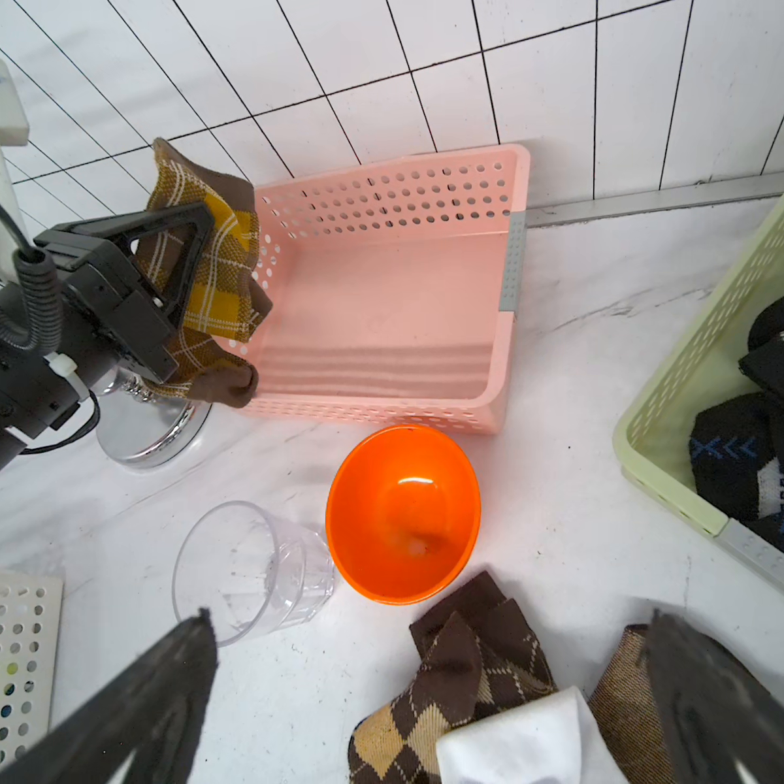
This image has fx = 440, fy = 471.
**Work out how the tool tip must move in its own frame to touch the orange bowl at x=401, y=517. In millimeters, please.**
left: 22, down: 143 and forward: 199

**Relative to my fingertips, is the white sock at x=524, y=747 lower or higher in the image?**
lower

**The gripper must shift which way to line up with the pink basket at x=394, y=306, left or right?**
left

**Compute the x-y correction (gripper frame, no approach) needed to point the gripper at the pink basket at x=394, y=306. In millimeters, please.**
left: 36 and down: 35

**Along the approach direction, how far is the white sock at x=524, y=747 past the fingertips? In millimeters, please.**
68

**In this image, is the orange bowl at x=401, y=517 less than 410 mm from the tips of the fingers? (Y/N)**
Y

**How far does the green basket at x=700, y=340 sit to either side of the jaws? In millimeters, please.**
right: 167

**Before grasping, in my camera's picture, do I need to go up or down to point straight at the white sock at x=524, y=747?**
down

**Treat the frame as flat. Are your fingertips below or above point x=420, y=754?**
above

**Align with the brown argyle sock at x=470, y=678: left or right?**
right

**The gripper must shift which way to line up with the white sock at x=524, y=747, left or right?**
right

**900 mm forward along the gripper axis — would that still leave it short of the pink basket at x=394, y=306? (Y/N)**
N

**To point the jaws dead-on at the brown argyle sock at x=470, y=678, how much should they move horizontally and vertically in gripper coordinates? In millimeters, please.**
right: 24 and down: 164

